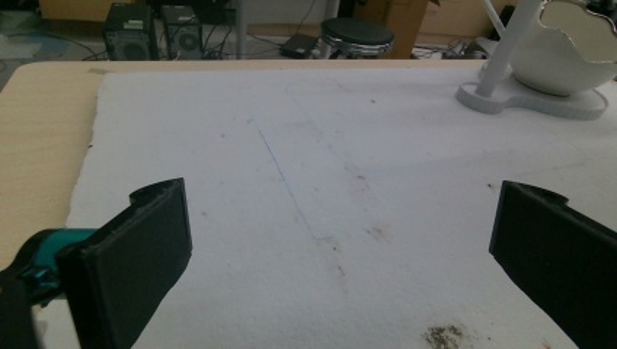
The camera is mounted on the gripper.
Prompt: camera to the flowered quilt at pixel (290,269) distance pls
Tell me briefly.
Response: I can't tell, because I don't see any flowered quilt.

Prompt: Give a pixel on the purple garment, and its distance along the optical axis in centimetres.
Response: There isn't a purple garment in this view.

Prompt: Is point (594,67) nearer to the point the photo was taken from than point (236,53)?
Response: yes

